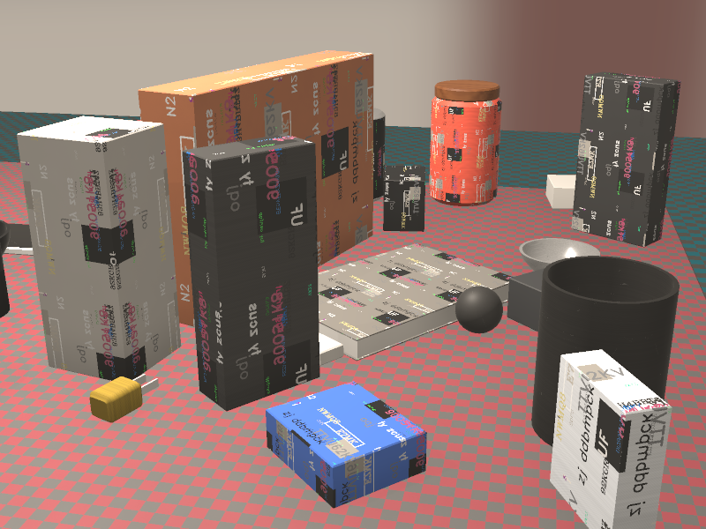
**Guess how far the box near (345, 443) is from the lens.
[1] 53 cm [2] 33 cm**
1

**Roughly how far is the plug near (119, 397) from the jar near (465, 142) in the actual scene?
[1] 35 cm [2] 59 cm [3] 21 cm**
2

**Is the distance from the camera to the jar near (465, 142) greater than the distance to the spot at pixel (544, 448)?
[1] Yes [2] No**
1

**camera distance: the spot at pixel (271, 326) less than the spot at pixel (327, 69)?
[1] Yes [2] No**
1

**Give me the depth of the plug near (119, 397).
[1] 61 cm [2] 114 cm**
1

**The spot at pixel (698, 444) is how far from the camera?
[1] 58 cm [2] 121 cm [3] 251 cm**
1

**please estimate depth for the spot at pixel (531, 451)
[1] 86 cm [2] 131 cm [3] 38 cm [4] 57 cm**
4

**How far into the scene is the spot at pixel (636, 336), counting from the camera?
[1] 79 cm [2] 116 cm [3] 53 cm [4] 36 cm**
3

